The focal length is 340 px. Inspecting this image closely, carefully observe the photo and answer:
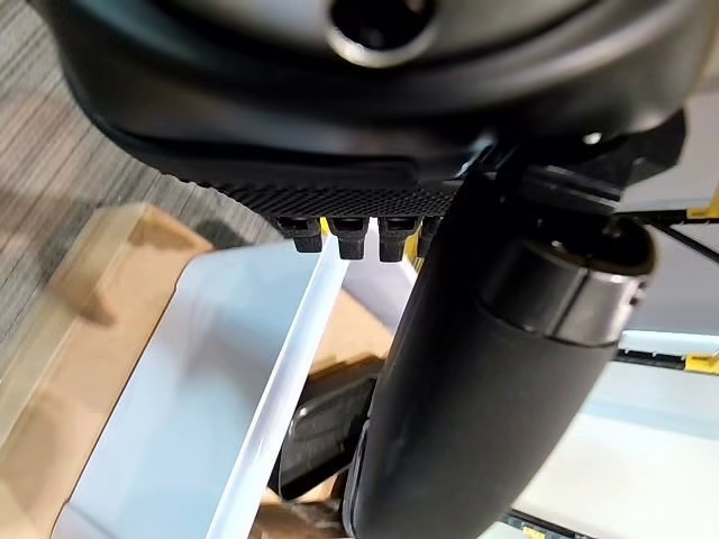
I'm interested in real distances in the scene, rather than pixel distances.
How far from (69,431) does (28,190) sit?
353 millimetres

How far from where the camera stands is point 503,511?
0.09 metres

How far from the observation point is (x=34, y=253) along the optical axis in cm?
50.2

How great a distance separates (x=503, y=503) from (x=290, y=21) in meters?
0.11

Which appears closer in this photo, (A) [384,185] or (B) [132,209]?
(A) [384,185]

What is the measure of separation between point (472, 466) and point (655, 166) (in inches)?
2.78

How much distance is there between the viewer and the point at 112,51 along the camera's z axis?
42 mm

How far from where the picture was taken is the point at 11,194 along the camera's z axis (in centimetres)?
47.4

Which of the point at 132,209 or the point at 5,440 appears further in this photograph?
the point at 132,209

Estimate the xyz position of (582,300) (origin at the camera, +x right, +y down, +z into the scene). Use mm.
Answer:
(35, 3, 57)

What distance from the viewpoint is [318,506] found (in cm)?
46.9

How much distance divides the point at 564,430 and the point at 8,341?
0.66 metres

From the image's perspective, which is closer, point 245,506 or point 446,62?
point 446,62

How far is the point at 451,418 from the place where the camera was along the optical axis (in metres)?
0.07

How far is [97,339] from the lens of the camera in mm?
433

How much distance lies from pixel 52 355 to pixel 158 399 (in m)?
0.13

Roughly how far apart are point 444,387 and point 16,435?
0.53m

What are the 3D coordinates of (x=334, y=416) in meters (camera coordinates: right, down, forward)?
(-0.055, 0.175, 0.456)

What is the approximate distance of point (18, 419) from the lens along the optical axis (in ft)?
1.23

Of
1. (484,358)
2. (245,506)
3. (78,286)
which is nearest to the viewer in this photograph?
(484,358)

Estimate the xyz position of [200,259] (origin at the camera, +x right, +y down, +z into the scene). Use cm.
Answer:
(-25.7, -3.7, 50.1)

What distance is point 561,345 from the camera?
2.41 inches

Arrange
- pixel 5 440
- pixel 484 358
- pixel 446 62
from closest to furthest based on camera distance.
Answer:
pixel 446 62, pixel 484 358, pixel 5 440
